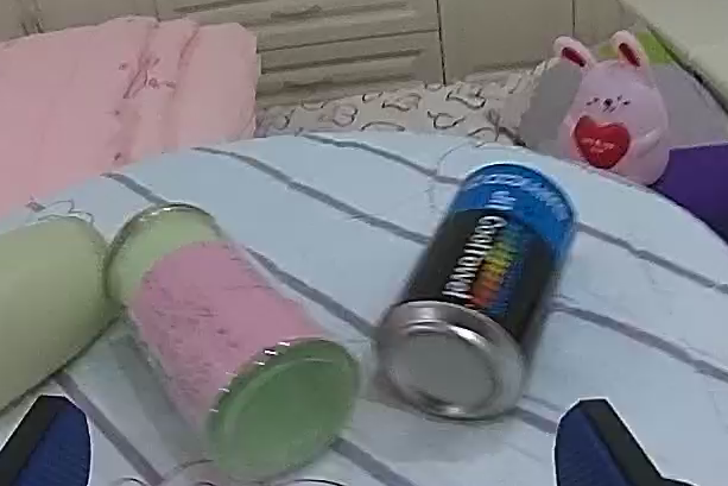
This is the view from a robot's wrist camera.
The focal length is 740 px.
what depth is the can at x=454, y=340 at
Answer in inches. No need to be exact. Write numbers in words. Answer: eleven inches
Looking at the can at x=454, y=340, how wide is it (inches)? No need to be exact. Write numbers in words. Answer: two inches
